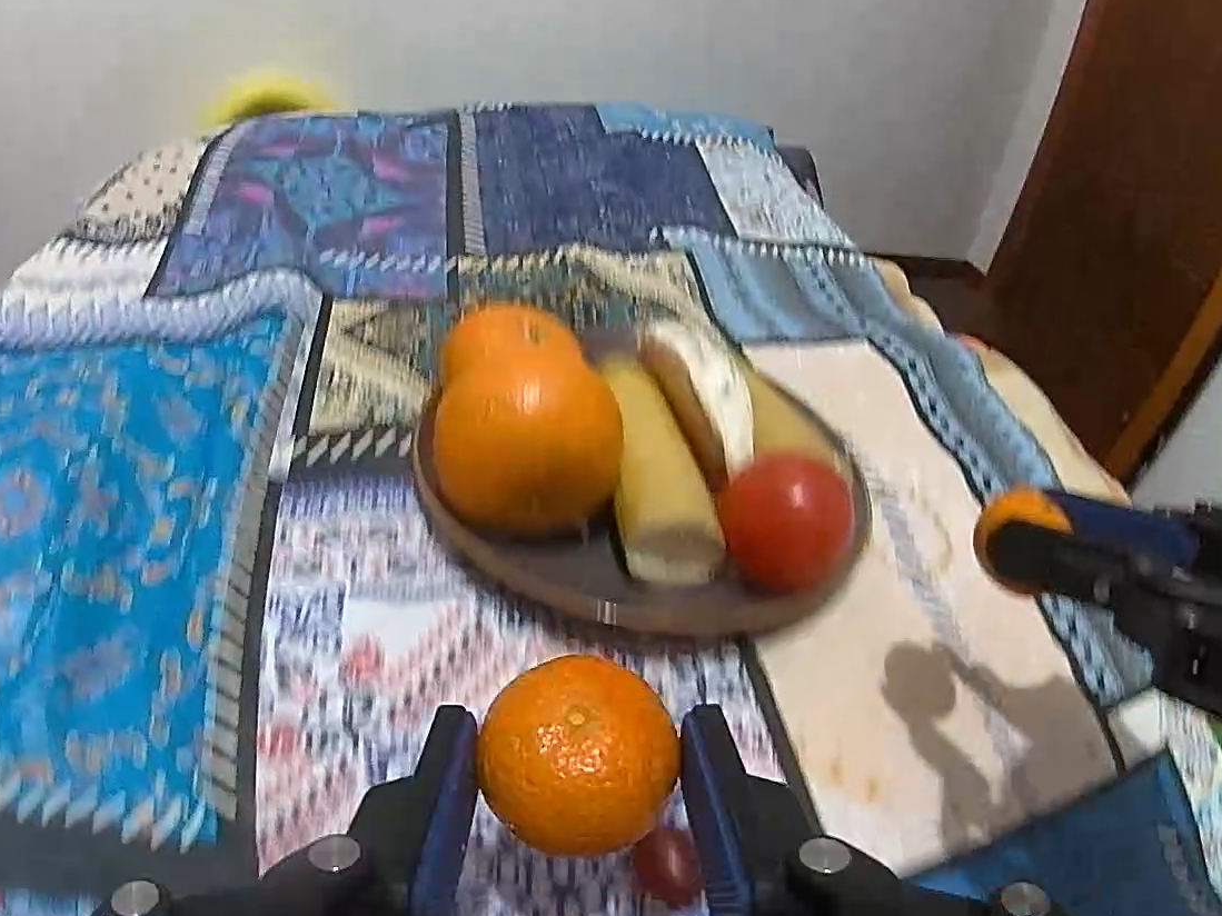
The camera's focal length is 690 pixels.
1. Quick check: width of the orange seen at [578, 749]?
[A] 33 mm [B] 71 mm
[A] 33 mm
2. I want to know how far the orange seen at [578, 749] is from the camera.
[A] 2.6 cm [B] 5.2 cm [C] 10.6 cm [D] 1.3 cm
[C] 10.6 cm
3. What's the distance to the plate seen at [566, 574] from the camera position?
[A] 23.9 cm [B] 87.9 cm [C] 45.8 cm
[A] 23.9 cm
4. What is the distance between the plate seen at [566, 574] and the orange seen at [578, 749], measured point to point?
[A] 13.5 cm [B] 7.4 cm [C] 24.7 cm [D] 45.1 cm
[A] 13.5 cm
